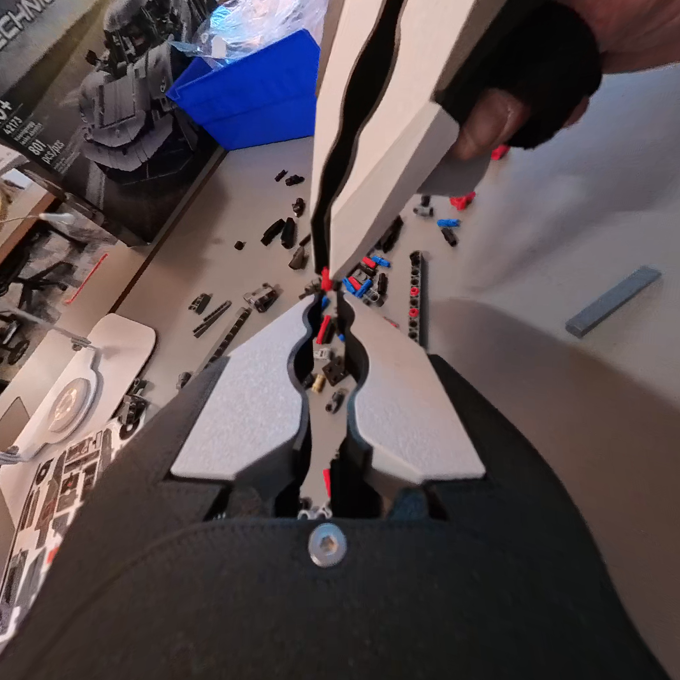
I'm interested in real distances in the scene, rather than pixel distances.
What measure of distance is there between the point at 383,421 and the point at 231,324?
0.238m

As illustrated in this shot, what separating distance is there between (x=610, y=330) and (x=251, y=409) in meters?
0.175

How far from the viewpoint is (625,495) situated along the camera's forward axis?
0.133 meters

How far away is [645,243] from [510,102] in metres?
0.135

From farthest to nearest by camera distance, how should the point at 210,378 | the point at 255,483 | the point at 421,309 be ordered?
the point at 421,309, the point at 210,378, the point at 255,483

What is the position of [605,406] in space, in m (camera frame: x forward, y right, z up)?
(0.147, 0.119, -0.030)

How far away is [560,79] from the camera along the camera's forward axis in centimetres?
8.7

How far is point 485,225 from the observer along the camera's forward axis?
0.215 m

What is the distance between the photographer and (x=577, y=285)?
17.3cm

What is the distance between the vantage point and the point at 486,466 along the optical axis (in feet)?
0.219

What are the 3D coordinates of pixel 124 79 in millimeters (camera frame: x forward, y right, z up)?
(396, -289, 350)

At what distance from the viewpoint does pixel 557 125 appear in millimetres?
96

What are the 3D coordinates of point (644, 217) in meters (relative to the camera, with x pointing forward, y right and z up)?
(0.172, 0.163, 0.067)

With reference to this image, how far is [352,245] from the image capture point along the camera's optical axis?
111 mm

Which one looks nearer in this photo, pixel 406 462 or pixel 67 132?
pixel 406 462

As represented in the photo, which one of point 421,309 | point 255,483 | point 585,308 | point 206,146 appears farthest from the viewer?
point 206,146

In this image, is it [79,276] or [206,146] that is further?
[79,276]

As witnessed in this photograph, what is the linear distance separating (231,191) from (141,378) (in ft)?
0.886

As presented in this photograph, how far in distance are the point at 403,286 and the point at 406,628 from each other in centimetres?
20.0

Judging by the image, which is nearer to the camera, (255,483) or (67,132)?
(255,483)

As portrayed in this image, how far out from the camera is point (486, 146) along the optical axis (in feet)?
0.322

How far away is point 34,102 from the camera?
1.110ft

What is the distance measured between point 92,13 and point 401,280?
51.3cm
